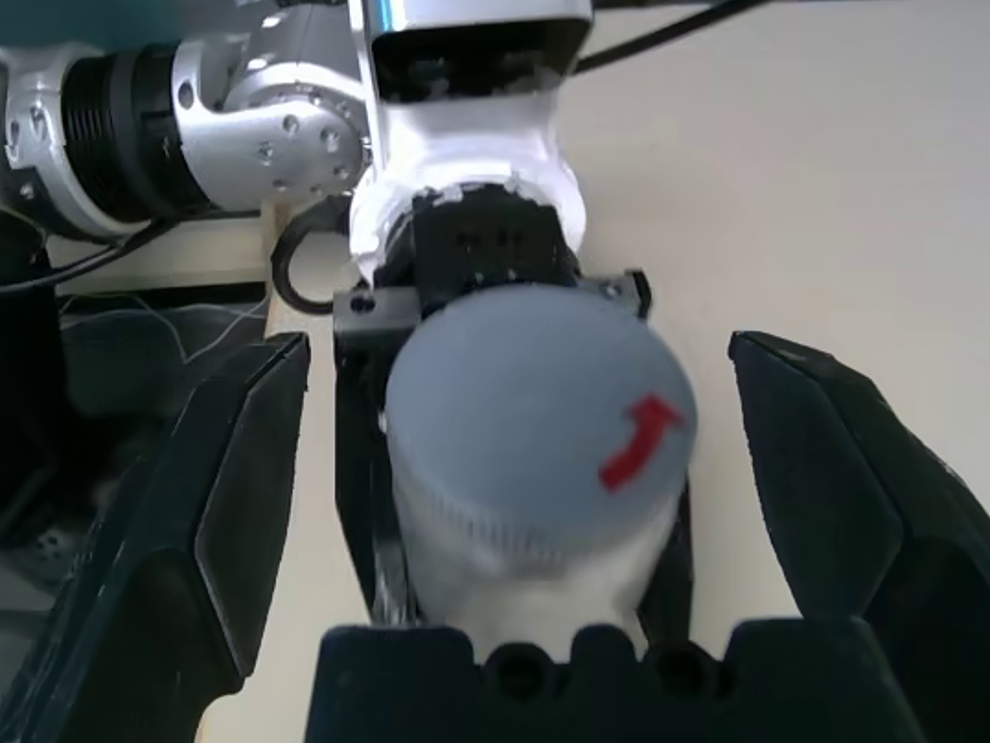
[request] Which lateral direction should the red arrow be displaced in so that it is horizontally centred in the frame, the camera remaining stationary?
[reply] left
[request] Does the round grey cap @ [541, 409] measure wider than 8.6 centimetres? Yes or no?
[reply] No.
